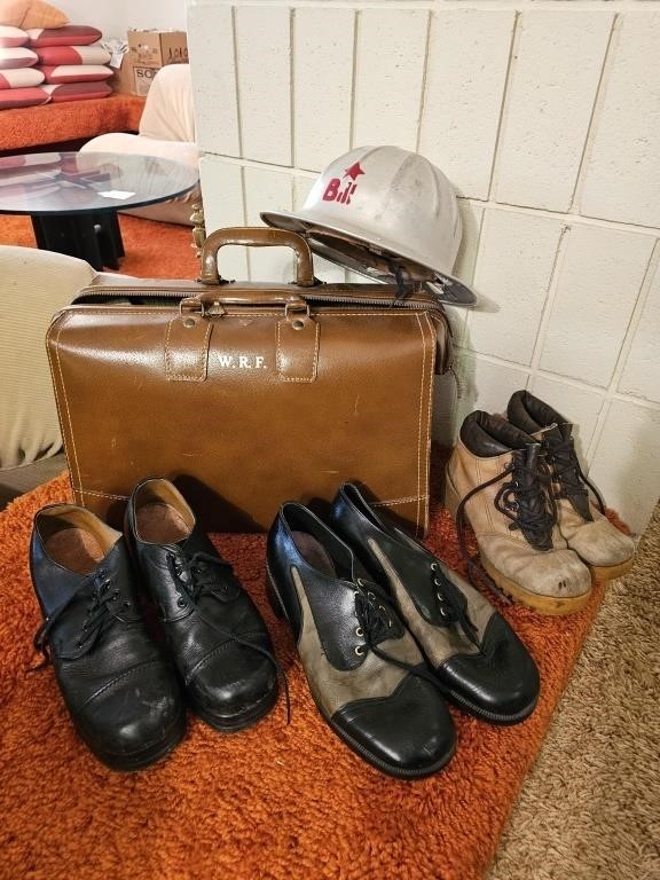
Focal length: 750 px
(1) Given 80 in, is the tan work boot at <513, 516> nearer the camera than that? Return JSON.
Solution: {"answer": true}
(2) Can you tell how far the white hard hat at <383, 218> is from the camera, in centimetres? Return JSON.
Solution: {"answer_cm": 81.3}
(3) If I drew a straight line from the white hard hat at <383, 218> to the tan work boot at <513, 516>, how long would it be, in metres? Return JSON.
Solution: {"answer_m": 0.358}
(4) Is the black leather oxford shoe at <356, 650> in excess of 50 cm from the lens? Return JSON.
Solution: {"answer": true}
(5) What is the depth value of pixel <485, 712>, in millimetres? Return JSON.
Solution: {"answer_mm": 723}
